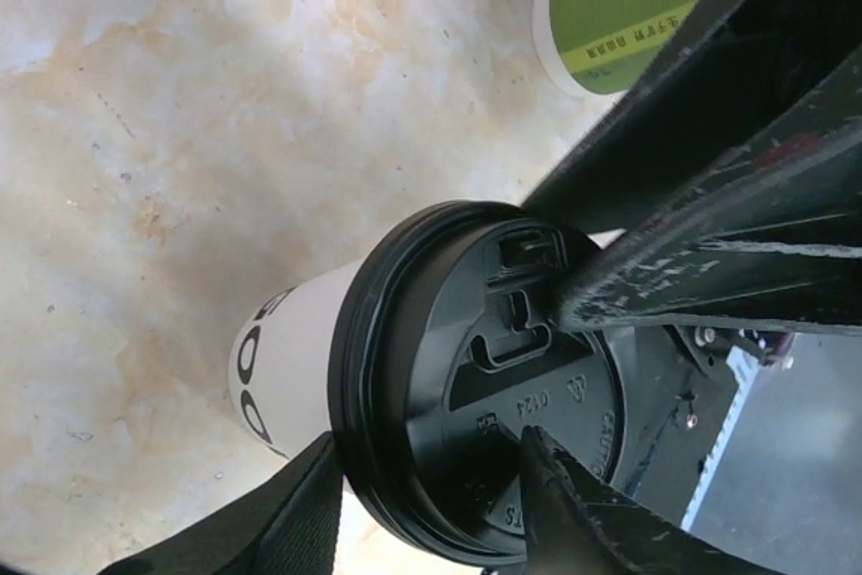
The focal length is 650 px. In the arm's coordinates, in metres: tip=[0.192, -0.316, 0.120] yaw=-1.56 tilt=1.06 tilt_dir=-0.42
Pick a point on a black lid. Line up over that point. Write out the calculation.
Black lid: at (458, 367)
Spot straight below the gripper: (431, 443)
Gap right in the picture ≈ -0.001 m
Gap up in the picture ≈ 0.017 m
Picture right, in the arm's axes = (cos(yaw), sin(yaw)) = (cos(-1.56), sin(-1.56)) = (0.011, -1.000)
Picture up, in the arm's axes = (-sin(yaw), cos(yaw)) = (1.000, 0.011)
Move = gap right × picture right + gap up × picture up = -0.001 × (0.011, -1.000) + 0.017 × (1.000, 0.011) = (0.017, 0.001) m
Target = tip + move = (0.192, -0.316) + (0.017, 0.001) = (0.209, -0.315) m
Length of the move = √(0.017² + 0.001²) = 0.017 m
Lined up already (within 0.02 m)? 0.017 < 0.02, so yes
